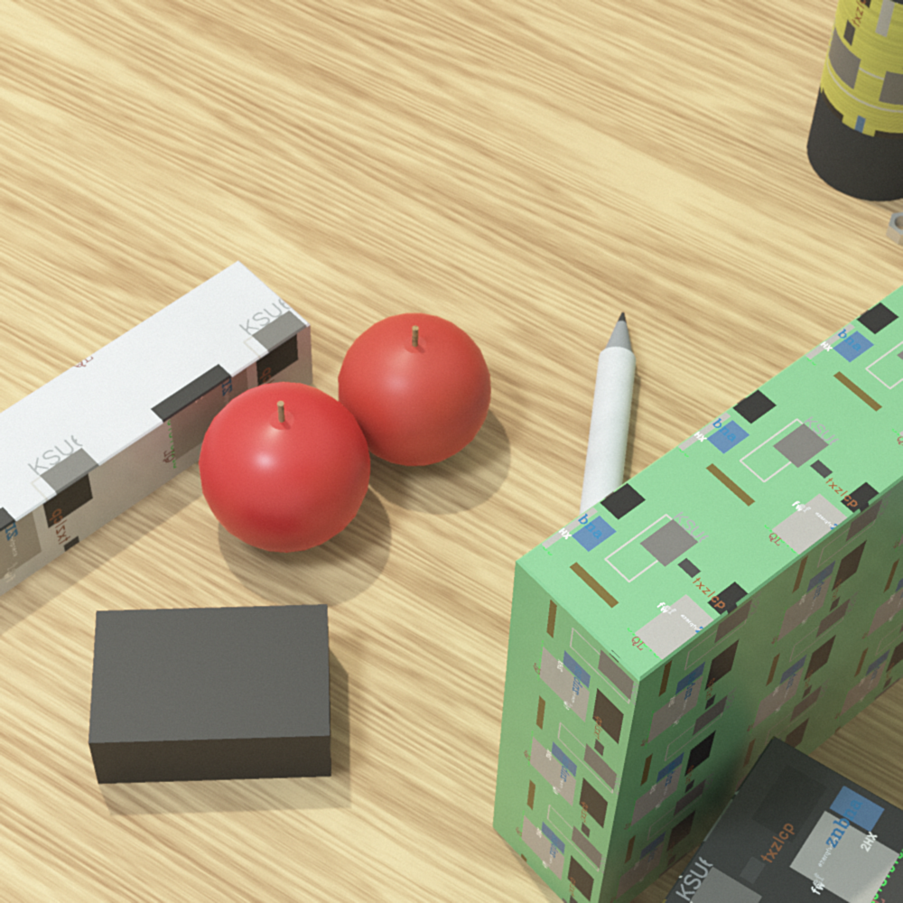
### If I'm looking through this camera, how far away is the block at pixel (210, 693)?
approx. 771 millimeters

### what depth is the marker at pixel (609, 417) at
approx. 870 millimeters

### The spot at pixel (666, 473) closer than the spot at pixel (841, 109)? Yes or no?
yes

